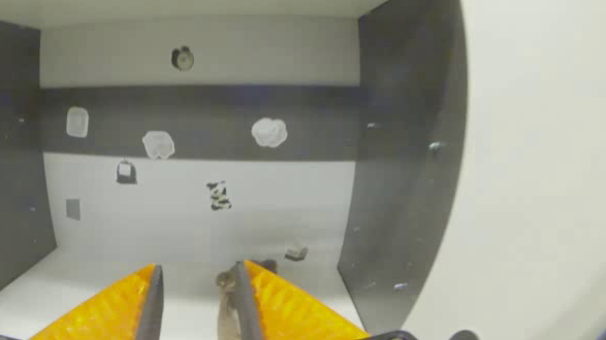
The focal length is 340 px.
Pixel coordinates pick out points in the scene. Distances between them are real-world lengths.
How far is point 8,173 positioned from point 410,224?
19.91 inches

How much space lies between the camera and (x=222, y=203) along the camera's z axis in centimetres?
48.5

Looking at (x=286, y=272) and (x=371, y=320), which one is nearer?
(x=371, y=320)

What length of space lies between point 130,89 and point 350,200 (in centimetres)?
38.2

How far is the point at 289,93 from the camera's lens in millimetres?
451

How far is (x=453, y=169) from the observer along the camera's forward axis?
0.228 metres

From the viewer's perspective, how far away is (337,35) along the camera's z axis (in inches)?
17.10

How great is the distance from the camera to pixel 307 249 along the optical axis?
531 millimetres

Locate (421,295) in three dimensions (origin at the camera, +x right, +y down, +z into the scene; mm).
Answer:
(108, 119, 252)

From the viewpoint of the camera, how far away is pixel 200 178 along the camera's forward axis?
0.468 meters

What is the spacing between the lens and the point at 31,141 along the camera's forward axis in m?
0.375

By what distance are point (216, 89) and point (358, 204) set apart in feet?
0.900

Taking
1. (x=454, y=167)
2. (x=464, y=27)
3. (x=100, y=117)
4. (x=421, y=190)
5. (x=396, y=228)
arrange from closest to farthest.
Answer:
(x=464, y=27) → (x=454, y=167) → (x=421, y=190) → (x=396, y=228) → (x=100, y=117)

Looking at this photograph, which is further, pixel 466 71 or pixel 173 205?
pixel 173 205

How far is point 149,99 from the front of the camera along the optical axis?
419mm

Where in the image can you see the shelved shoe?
(231, 338)

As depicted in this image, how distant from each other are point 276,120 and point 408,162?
0.214 metres

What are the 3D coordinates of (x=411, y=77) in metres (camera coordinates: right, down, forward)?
(0.109, -0.093, 0.295)
